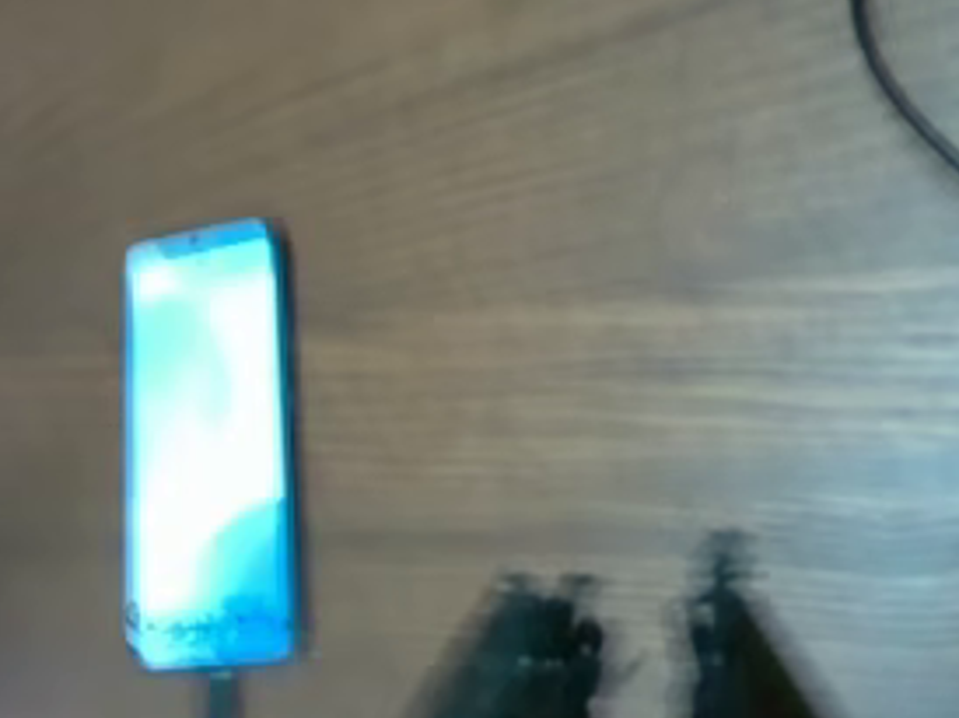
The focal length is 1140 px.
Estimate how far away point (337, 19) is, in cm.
45.3
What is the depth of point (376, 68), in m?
0.44
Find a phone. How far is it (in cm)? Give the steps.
Position in the image: (211, 614)
Opposite edges: (205, 229), (212, 671)
Size in pixels = sqrt((212 - 205)^2 + (671 - 229)^2) = 442 px
Real size: about 16.5 cm
Depth = focal length * real size / size in pixels = 1140 * 16.5 / 442 = 42.6 cm
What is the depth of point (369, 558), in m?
0.40
